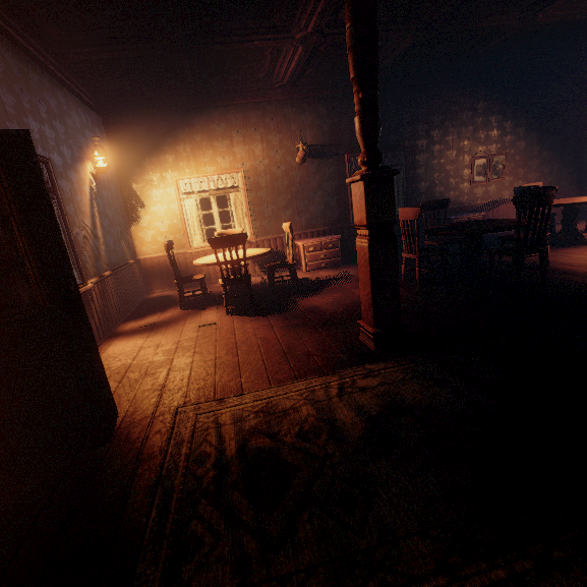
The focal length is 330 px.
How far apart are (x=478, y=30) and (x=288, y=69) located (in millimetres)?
3361

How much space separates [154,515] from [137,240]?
6.63m

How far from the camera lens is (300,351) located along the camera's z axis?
11.2 feet

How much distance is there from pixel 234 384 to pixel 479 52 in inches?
325

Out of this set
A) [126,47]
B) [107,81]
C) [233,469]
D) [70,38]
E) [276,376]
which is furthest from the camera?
[107,81]

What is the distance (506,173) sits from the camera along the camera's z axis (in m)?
8.78

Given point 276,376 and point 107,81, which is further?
point 107,81

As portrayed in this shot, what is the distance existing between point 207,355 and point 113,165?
5435mm

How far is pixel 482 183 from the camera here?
869cm

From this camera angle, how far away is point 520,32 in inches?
247

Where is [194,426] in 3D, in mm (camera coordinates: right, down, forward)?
(-728, 982, 2345)

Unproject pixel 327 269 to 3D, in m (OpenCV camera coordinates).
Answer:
(0.75, -0.55, 7.50)

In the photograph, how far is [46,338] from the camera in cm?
230

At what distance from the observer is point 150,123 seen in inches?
267

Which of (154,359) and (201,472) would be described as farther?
(154,359)

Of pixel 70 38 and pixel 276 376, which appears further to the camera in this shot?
pixel 70 38

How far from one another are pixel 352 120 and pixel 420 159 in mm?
1978

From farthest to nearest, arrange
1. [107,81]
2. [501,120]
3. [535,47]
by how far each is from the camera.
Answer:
[501,120] → [535,47] → [107,81]

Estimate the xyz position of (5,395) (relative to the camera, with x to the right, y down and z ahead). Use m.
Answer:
(-2.00, 0.71, 2.16)

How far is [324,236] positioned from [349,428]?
20.3ft

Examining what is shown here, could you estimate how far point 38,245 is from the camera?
2.21m

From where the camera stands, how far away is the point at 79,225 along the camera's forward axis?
15.1ft

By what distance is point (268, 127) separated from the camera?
287 inches
